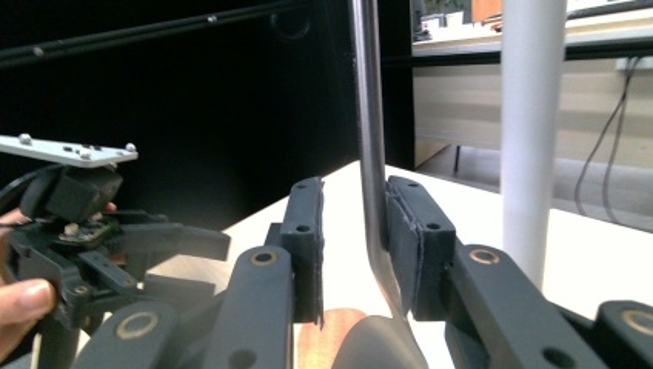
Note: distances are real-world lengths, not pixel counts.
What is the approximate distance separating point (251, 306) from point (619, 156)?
4.892 feet

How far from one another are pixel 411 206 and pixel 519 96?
0.220 feet

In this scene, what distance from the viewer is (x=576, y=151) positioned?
122.7 centimetres

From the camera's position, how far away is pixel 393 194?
9.5 cm

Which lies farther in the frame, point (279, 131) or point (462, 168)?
point (462, 168)

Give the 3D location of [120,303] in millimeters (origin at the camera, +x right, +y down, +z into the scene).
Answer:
(-106, 62, 172)

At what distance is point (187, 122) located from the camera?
1.22m

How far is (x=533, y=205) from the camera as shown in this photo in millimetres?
130

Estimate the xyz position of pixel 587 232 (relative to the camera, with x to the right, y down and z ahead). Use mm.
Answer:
(298, 55, 376)

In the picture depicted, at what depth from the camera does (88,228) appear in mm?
216

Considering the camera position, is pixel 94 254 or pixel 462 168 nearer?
pixel 94 254

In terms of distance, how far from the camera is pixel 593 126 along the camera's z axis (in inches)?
45.46

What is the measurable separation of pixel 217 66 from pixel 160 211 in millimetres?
577

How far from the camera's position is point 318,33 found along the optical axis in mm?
1425

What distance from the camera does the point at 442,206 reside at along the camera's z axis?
48.6 centimetres

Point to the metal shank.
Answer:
(371, 154)

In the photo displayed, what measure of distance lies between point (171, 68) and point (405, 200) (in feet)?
4.09

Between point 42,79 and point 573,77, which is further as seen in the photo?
point 573,77
